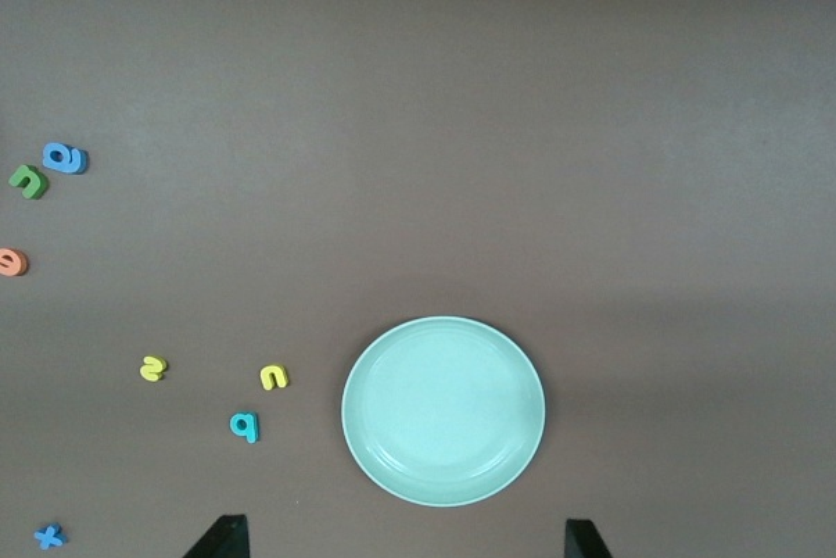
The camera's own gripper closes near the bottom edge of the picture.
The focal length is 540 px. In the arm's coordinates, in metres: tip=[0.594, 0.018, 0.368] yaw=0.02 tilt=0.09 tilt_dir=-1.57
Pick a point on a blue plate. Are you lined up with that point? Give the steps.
Blue plate: pixel (441, 401)
Going straight down, the gripper lands at: (432, 322)
Offset right in the image ≈ 0.008 m
Offset up in the image ≈ -0.086 m
Image right, in the arm's axes = (cos(yaw), sin(yaw)) = (cos(0.02), sin(0.02)) = (1.000, 0.020)
Image up, in the arm's axes = (-sin(yaw), cos(yaw)) = (-0.020, 1.000)
Move = offset right * image right + offset up * image up = 0.008 * (1.000, 0.020) + (-0.086) * (-0.020, 1.000) = (0.010, -0.086) m
New position = tip + move = (0.594, 0.018) + (0.010, -0.086) = (0.604, -0.068) m
Length of the move = sqrt(0.010^2 + (-0.086)^2) = 0.087 m
Lined up (within 0.02 m)? 0.087 >= 0.02, so no
